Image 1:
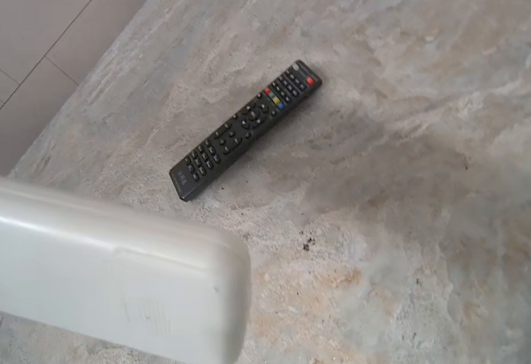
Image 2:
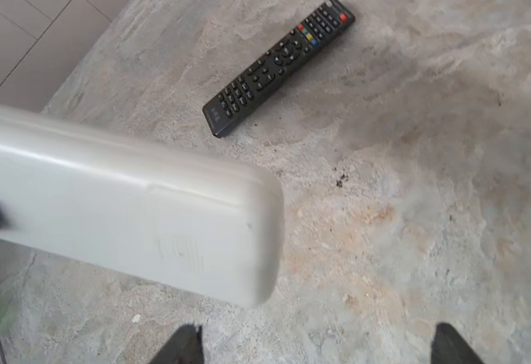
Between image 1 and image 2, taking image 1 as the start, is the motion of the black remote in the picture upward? yes
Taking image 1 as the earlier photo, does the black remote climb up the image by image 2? yes
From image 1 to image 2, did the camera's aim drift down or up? down
